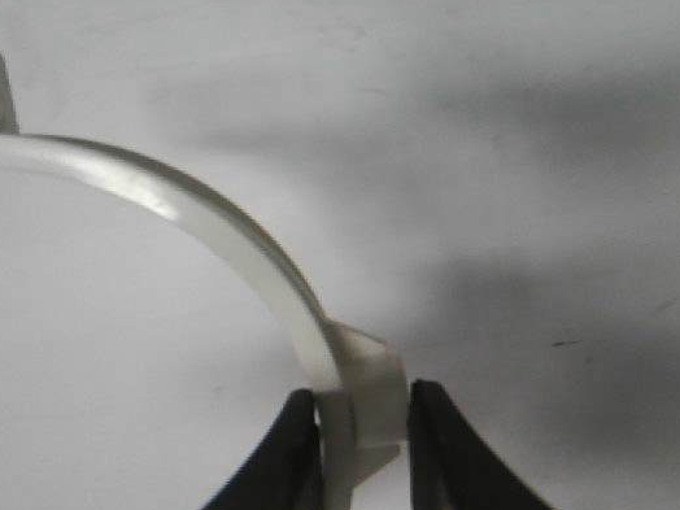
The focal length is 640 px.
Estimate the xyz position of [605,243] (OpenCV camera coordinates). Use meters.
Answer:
(0.079, -0.003, 0.189)

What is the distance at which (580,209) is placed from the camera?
0.619 ft

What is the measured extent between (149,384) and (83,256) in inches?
1.77

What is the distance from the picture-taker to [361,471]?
0.12m

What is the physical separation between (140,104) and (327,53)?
0.06 meters

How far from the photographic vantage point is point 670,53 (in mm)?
181

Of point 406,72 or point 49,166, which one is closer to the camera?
point 49,166

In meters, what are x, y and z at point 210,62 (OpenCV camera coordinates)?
(-0.038, -0.056, 0.190)

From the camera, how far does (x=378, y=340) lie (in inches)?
4.84

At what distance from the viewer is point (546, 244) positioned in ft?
0.62

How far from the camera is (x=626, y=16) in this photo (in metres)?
0.18

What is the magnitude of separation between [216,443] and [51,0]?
0.14m

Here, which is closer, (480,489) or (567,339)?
(480,489)

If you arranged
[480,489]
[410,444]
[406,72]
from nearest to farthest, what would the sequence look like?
1. [480,489]
2. [410,444]
3. [406,72]

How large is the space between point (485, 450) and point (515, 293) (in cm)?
11.2

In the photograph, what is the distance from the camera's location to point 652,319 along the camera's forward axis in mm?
191

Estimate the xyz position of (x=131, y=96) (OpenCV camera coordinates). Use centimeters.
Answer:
(-6.2, -4.7, 19.3)

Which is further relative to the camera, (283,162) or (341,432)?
(283,162)

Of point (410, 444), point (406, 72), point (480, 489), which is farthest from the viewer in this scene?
point (406, 72)

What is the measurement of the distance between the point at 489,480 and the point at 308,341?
0.04 meters

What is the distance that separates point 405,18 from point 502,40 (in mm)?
29

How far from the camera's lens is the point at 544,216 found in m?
0.19

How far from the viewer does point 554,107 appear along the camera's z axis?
185 millimetres
